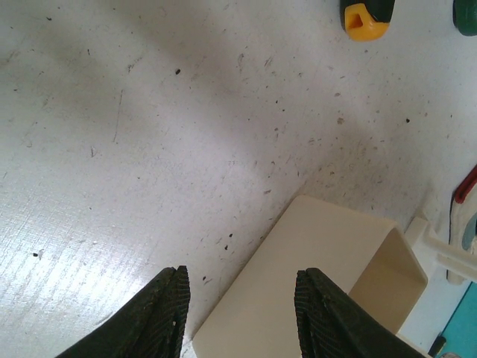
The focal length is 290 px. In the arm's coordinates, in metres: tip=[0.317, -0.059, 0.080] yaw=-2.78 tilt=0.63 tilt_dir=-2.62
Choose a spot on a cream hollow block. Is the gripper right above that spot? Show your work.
Cream hollow block: pixel (277, 285)
Going straight down, the gripper lands at: (163, 207)
Offset right in the image ≈ 0.053 m
Offset up in the image ≈ -0.055 m
Image right, in the arm's axes = (cos(yaw), sin(yaw)) = (cos(-2.78), sin(-2.78)) = (-0.935, -0.354)
Image up, in the arm's axes = (-sin(yaw), cos(yaw)) = (0.354, -0.935)
Move = offset right × image right + offset up × image up = 0.053 × (-0.935, -0.354) + (-0.055) × (0.354, -0.935) = (-0.069, 0.033) m
Target = tip + move = (0.317, -0.059) + (-0.069, 0.033) = (0.248, -0.026) m
Distance to move = √((-0.069)² + 0.033²) = 0.076 m
Lined up (within 0.02 m)? 0.076 ≥ 0.02, so no
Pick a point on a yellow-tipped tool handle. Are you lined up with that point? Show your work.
Yellow-tipped tool handle: pixel (365, 16)
Going straight down, the gripper lands at: (163, 207)
Offset right in the image ≈ 0.119 m
Offset up in the image ≈ 0.095 m
Image right, in the arm's axes = (cos(yaw), sin(yaw)) = (cos(-2.78), sin(-2.78)) = (-0.935, -0.354)
Image up, in the arm's axes = (-sin(yaw), cos(yaw)) = (0.354, -0.935)
Move = offset right × image right + offset up × image up = 0.119 × (-0.935, -0.354) + 0.095 × (0.354, -0.935) = (-0.078, -0.131) m
Target = tip + move = (0.317, -0.059) + (-0.078, -0.131) = (0.239, -0.190) m
Distance to move = √((-0.078)² + (-0.131)²) = 0.152 m
Lined up (within 0.02 m)? 0.152 ≥ 0.02, so no
